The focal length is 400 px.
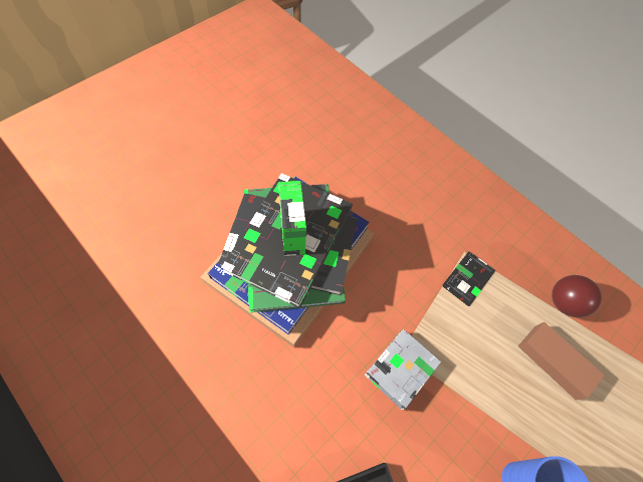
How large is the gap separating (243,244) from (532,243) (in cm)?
50.3

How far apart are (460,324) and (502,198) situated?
26.8 centimetres

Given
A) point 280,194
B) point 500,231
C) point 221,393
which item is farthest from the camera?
point 500,231

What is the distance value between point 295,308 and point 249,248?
110 mm

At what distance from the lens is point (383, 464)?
532 millimetres

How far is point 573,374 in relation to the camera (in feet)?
1.93

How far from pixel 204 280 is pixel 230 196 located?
0.17m

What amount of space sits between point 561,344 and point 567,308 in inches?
2.23

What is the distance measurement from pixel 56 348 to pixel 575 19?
2.71m

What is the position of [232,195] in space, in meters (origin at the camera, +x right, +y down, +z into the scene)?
(-0.159, -0.082, 0.723)

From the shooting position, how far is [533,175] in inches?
66.43

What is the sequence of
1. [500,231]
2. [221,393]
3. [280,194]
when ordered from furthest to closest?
1. [500,231]
2. [221,393]
3. [280,194]

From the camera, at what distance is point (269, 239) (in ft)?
1.92

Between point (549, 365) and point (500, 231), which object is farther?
point (500, 231)

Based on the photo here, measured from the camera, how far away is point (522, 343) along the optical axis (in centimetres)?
61.5

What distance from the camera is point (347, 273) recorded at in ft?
2.19

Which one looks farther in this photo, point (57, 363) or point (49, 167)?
point (49, 167)

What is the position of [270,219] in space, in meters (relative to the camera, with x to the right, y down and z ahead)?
(-0.075, -0.032, 0.600)

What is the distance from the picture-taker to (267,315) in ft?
1.91

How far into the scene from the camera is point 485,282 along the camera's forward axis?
2.206 feet

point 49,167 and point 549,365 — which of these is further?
point 49,167

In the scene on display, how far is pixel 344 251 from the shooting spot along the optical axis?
1.970ft

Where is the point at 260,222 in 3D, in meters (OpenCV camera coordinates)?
(-0.090, -0.028, 0.597)
